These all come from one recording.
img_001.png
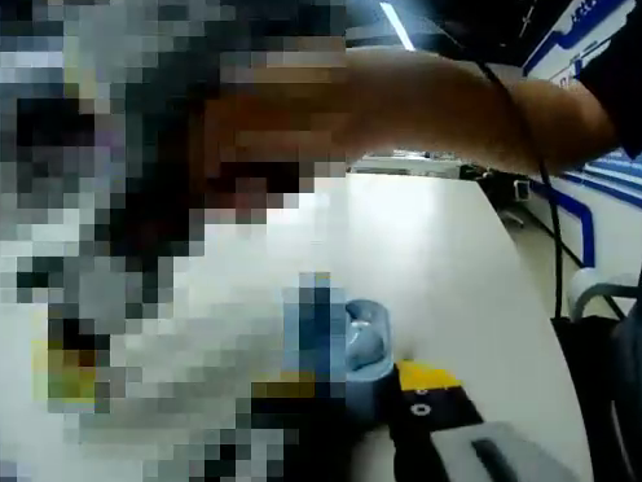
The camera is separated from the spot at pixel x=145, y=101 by 7 cm.
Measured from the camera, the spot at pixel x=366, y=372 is 10 cm away.
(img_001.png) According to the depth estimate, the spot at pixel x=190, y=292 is 20 cm from the camera.
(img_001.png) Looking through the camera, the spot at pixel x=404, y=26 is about 276 cm away.
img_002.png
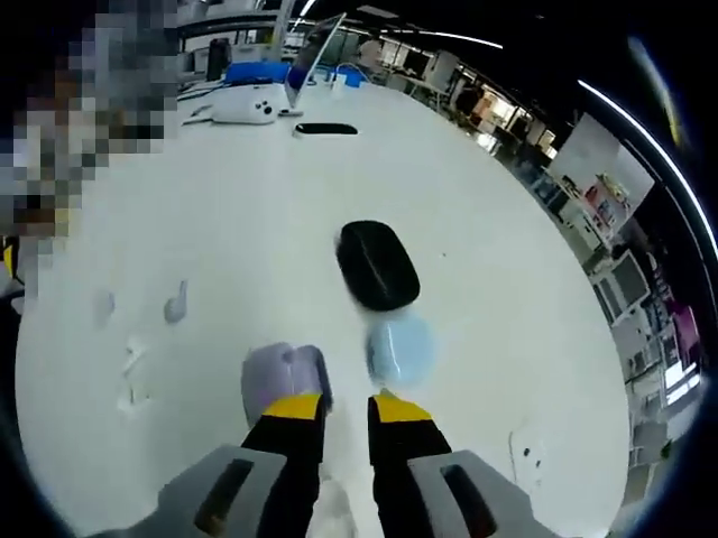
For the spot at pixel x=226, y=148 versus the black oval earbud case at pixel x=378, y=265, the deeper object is the spot at pixel x=226, y=148.
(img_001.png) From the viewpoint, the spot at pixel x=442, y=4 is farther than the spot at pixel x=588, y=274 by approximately 191 cm.
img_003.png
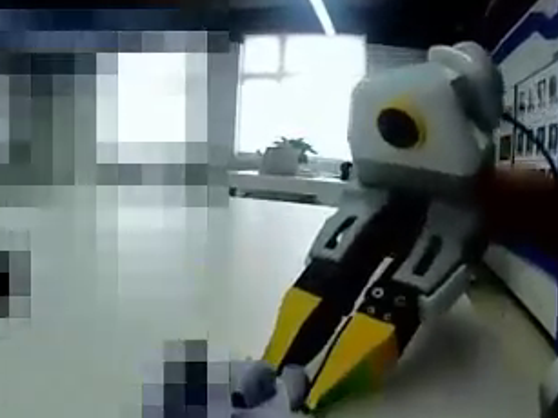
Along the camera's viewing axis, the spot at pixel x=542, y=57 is 227 cm out.
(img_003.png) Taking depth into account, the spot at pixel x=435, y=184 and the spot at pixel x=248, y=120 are 439 cm apart.
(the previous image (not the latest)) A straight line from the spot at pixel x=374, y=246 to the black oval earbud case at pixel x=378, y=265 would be 2 cm long.
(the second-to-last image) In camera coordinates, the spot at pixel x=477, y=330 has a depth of 21 cm.
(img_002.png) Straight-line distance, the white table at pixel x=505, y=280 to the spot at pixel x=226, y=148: 44 cm.
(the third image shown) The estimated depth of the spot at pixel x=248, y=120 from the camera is 443 cm.
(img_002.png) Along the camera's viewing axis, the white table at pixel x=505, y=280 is 27 cm out.
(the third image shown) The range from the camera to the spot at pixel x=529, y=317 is 226 cm.
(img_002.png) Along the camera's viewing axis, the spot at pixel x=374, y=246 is 20 cm out.
